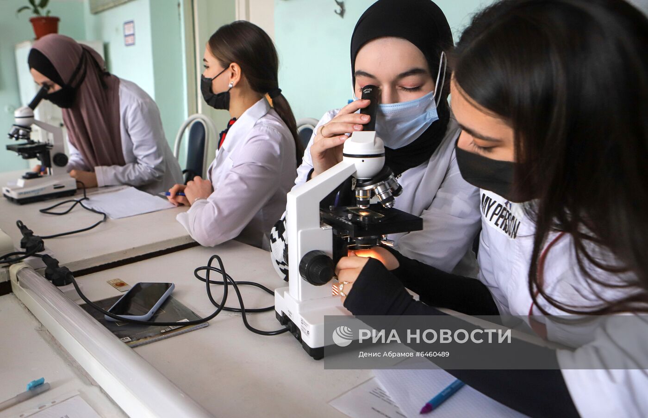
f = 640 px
which nearer the light blue surgical mask at (x=409, y=116) or the microscope at (x=337, y=231): the microscope
the microscope at (x=337, y=231) estimated length: 0.332 m
the microscope at (x=337, y=231) width across: 0.174 m
